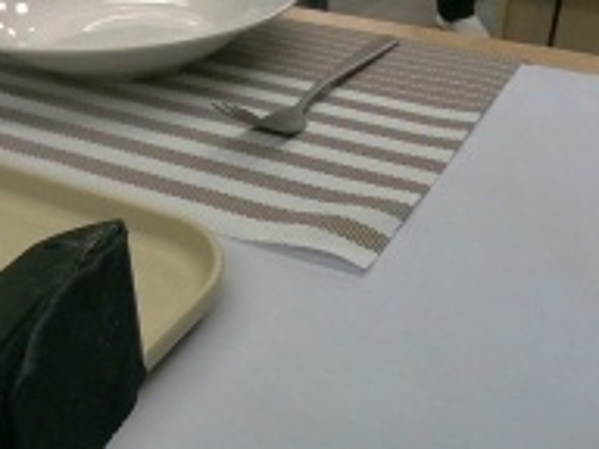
**In this picture, how far from the camera is the point at [428, 335]? Reply in plain English.**
I'd estimate 8.4 in.

**I'd like the distance from the camera to the point at [432, 260]. Reply in plain English.**
Looks like 9.7 in.

**Which is closer to where the photo was taken from, the point at [188, 447] or the point at [544, 197]? Reply in plain English.**
The point at [188, 447] is nearer.

**If I'm looking through this camera, how far away is the point at [272, 294]? Reply in plain English.**
Roughly 9.1 in from the viewpoint.

**Along the viewing direction, how far away is the point at [38, 260]? Reply in plain English.**
3.4 in from the camera.

**How much distance separates the camera from the point at [425, 410]? Reply in plain English.**
I'd say 7.4 in.

**What's the as-the-crow-flies distance from the point at [272, 294] to the point at [425, 410]? Reply in plain English.**
About 2.7 in apart.

